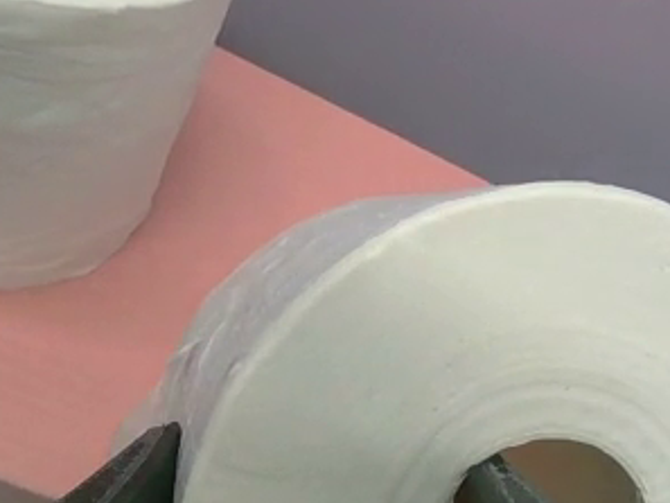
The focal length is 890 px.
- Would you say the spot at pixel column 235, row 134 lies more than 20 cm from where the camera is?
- Yes.
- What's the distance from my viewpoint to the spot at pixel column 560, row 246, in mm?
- Roughly 127 mm.
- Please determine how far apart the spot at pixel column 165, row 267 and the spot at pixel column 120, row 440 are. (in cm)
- My estimate is 6.4 cm.
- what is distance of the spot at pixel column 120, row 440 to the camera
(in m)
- Looks like 0.216 m.
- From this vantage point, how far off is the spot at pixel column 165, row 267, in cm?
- Estimated at 26.4 cm.
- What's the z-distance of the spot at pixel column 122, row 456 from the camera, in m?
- Estimated at 0.130 m.
